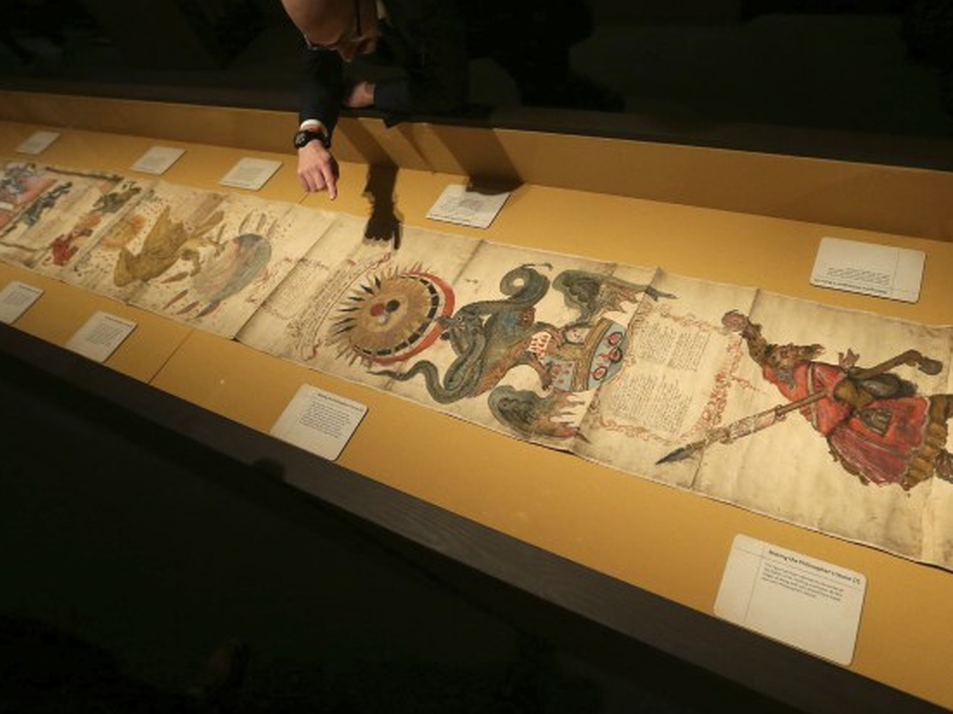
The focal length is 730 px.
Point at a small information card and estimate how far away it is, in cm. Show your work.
Position in the image: (793, 599)
Opposite edges: (725, 569), (857, 628)
Size in pixels = √((857 − 725)² + (628 − 569)²) = 145 px
Physical size ≈ 20.0 cm
Distance = focal length × physical size ÷ size in pixels = 730 × 20.0 ÷ 145 = 100.7 cm
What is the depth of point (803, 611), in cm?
100.0
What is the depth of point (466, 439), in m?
1.29
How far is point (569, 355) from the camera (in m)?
1.34
